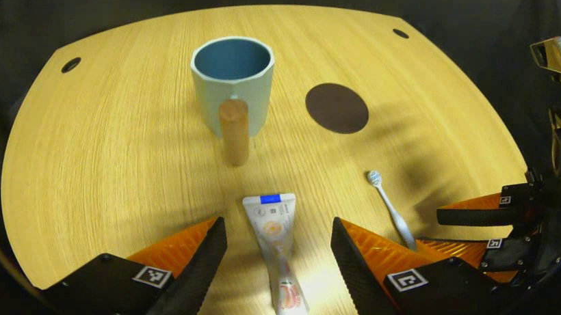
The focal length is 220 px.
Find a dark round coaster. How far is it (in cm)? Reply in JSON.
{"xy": [336, 108], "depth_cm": 28.9}
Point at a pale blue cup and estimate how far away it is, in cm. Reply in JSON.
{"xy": [232, 85], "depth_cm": 16.6}
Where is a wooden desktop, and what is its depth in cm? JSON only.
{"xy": [105, 157], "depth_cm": 20.9}
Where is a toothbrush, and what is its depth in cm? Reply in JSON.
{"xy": [391, 210], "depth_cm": 20.8}
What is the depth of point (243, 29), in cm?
38.6
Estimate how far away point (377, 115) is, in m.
0.295
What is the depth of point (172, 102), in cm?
26.4
